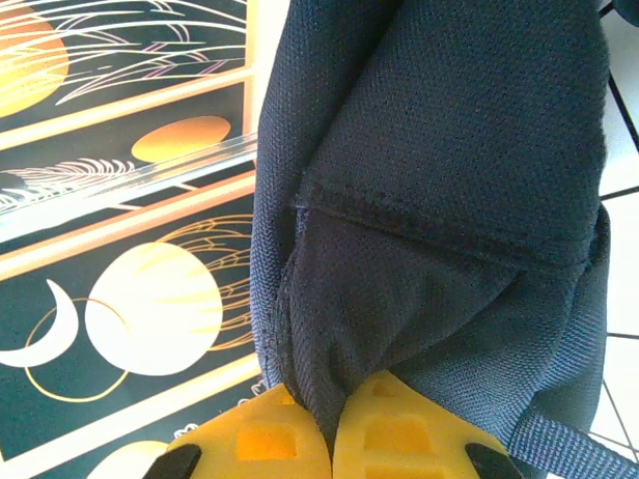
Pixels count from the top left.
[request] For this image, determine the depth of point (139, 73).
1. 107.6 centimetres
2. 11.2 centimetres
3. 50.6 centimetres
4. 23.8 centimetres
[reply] 3
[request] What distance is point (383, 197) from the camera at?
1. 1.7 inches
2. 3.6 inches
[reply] 2
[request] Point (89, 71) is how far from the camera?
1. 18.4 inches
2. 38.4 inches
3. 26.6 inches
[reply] 1
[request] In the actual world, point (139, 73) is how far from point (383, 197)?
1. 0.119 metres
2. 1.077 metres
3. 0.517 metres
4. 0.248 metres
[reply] 3
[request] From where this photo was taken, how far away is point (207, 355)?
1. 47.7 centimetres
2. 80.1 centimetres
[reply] 2
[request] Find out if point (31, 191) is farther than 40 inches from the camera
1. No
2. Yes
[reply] 1
